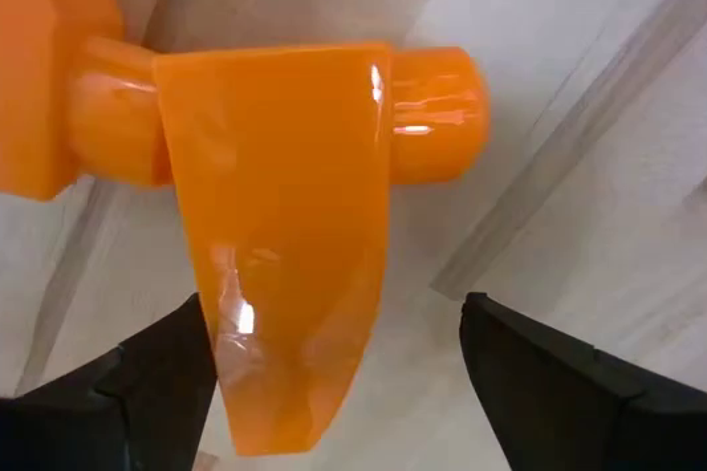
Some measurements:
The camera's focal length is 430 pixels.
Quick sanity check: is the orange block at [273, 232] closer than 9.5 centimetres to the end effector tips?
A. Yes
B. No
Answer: A
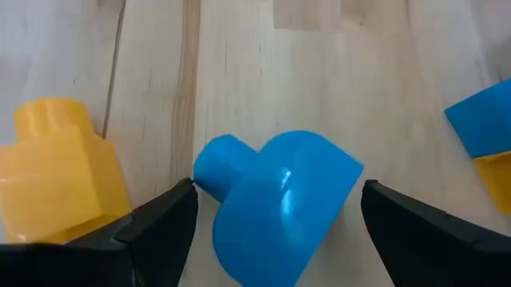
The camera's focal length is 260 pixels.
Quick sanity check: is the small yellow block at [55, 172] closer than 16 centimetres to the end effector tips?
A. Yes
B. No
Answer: A
